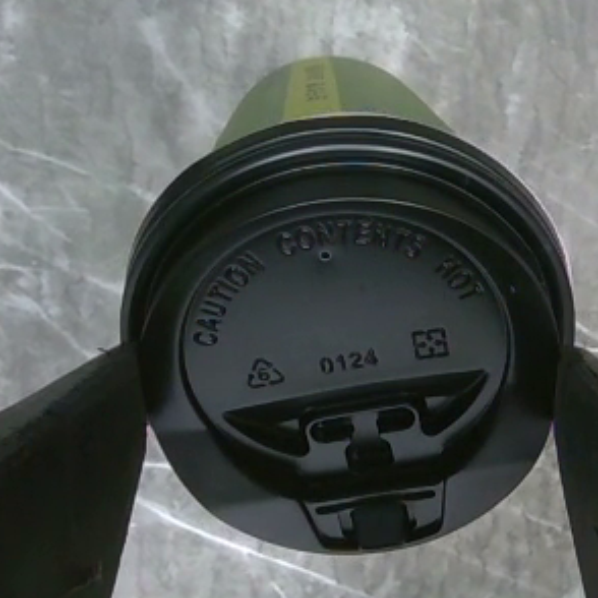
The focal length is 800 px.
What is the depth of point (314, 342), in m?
0.141
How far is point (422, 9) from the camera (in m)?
0.241
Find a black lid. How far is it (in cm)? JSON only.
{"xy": [346, 308], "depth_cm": 13.9}
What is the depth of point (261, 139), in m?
0.134
